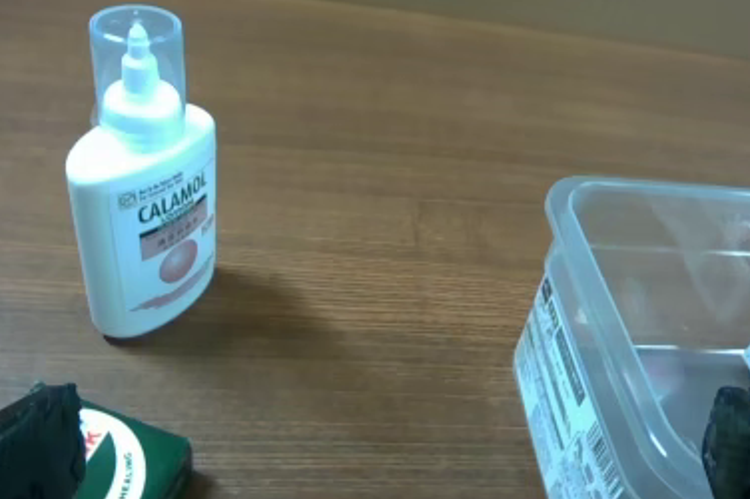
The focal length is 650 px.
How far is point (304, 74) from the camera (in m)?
0.48
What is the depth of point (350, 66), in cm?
50.0
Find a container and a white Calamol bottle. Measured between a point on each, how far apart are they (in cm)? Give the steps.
Container: at (679, 262), depth: about 28.9 cm
White Calamol bottle: at (142, 160), depth: about 22.9 cm
Offset in the image plane: about 22.1 cm
Depth offset = 28.9 - 22.9 = 6.0 cm
Straight-line distance = sqrt(offset in the image plane^2 + depth offset^2) = sqrt(22.1^2 + 6.0^2) = 22.9 cm
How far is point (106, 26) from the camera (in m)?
0.22
